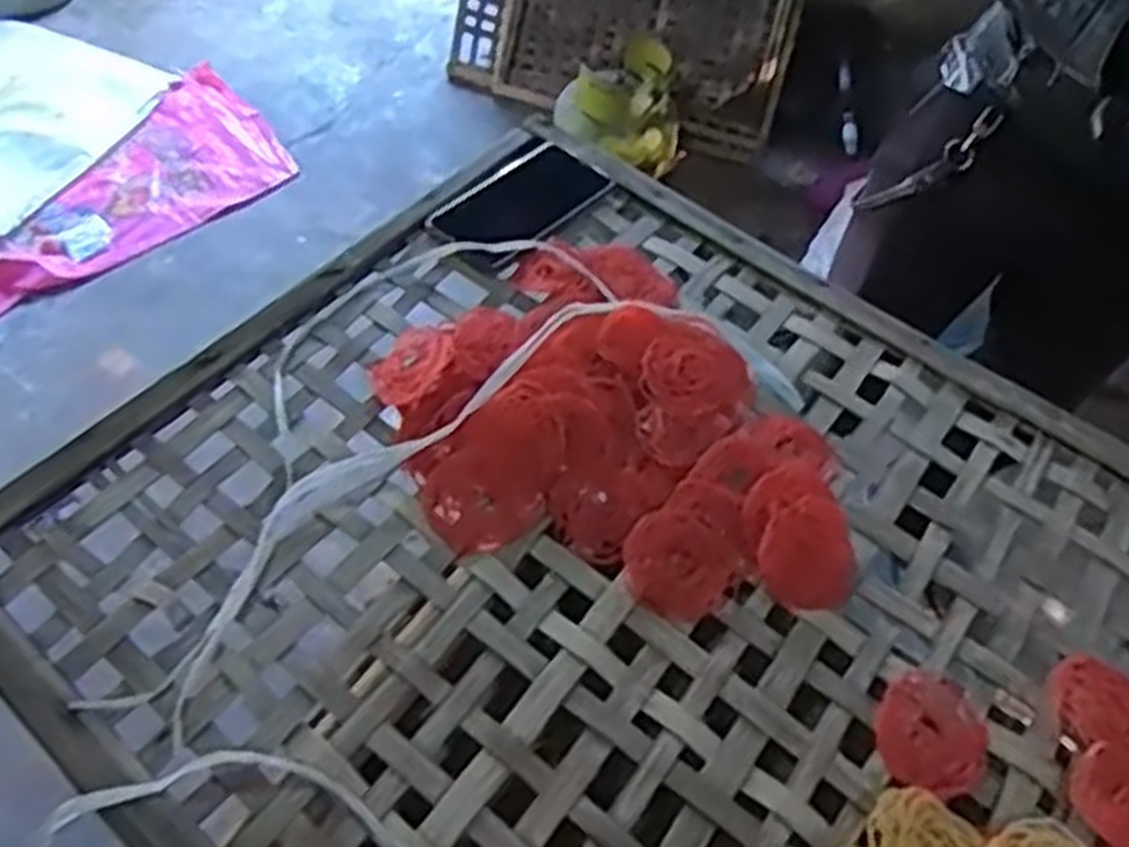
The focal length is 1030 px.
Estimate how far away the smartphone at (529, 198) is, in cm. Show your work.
Edges: (438, 241), (568, 151)
Physical span parallel to the image plane ≈ 13.1 cm
Apparent span = √((568 − 438)² + (241 − 151)²) = 158 px
Depth = focal length × physical span / apparent span = 1030 × 13.1 / 158 = 85.4 cm
